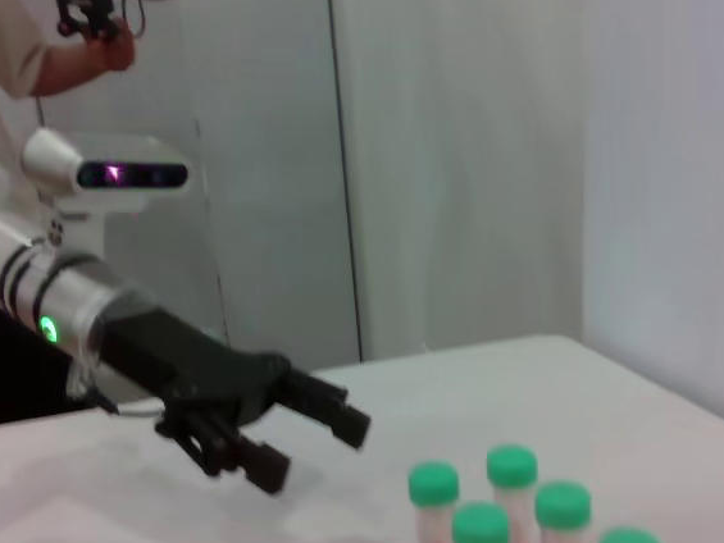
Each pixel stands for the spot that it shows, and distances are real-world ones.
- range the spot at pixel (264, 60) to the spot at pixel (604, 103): 110 cm
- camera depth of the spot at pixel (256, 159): 176 cm
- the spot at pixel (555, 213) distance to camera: 104 cm
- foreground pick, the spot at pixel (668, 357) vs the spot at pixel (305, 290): the spot at pixel (668, 357)
